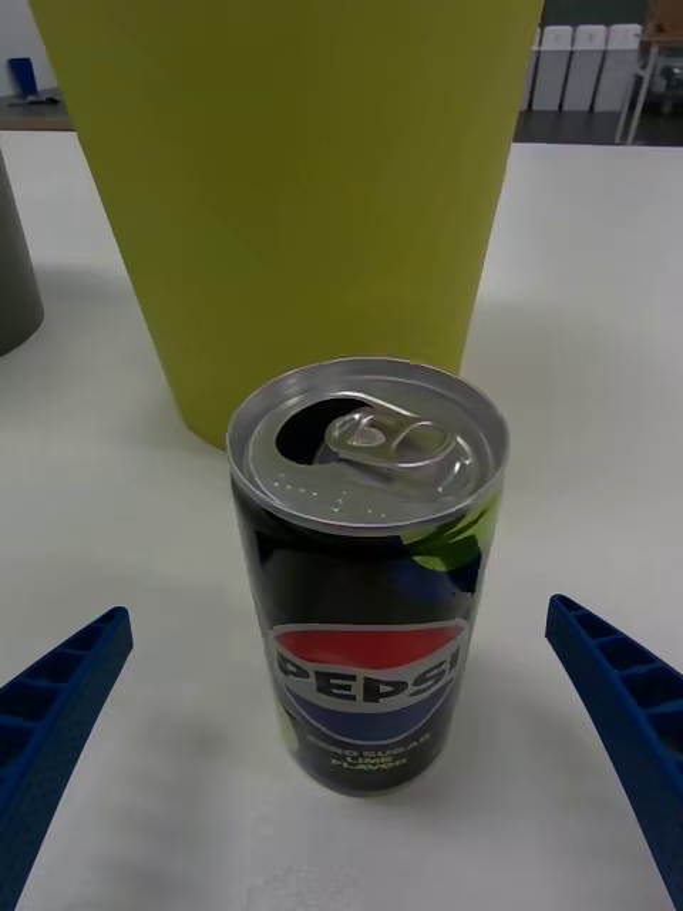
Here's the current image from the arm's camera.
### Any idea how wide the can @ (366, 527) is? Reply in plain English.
About 47 mm, judging by the image.

